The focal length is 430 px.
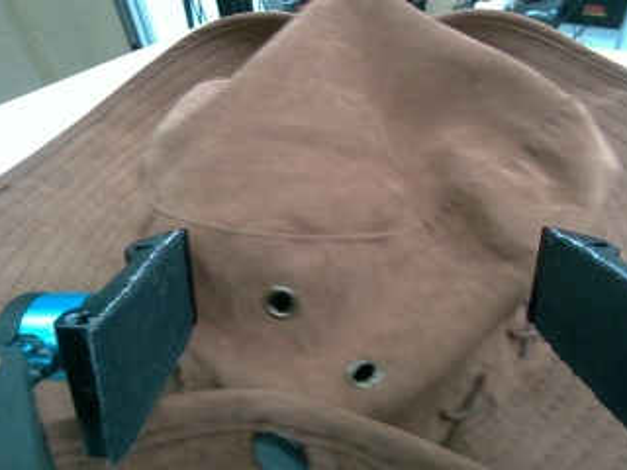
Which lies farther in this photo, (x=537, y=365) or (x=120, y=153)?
(x=120, y=153)

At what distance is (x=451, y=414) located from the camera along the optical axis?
4.87 inches

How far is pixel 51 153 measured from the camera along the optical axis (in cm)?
22.6

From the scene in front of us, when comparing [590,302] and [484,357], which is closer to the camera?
[590,302]

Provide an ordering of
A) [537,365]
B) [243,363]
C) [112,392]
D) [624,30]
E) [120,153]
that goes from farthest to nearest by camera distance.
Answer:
[624,30]
[120,153]
[537,365]
[243,363]
[112,392]

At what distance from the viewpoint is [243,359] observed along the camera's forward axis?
0.12 m

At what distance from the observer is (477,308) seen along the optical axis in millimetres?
115

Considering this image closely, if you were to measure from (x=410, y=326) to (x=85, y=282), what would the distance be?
145 millimetres

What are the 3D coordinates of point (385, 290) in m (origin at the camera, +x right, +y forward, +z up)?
(0.020, 0.119, -0.016)

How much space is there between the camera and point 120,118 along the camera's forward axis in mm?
241

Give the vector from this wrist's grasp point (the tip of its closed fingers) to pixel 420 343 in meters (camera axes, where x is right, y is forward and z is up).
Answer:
(0.019, 0.001, -0.023)

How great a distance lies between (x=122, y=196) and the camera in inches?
8.84

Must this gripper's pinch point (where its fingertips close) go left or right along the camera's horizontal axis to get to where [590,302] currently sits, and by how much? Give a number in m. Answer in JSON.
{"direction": "right", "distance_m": 0.042}

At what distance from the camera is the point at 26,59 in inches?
58.48

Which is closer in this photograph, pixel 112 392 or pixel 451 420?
pixel 112 392

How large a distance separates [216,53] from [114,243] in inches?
4.95

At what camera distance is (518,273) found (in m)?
0.10

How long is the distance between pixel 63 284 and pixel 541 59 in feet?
0.93

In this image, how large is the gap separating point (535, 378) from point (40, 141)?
375 mm

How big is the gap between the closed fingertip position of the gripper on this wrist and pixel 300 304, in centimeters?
1.9

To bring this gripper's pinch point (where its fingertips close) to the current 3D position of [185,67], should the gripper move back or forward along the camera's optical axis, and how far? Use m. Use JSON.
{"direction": "forward", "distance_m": 0.135}

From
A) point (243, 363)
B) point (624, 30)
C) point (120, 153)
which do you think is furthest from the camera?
point (624, 30)

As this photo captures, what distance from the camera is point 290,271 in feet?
0.38

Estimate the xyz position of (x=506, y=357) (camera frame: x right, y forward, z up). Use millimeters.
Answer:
(62, 136, -39)

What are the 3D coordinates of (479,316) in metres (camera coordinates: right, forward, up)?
(0.044, 0.112, -0.022)

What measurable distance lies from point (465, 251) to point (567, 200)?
0.095ft

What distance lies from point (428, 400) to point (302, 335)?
0.130 ft
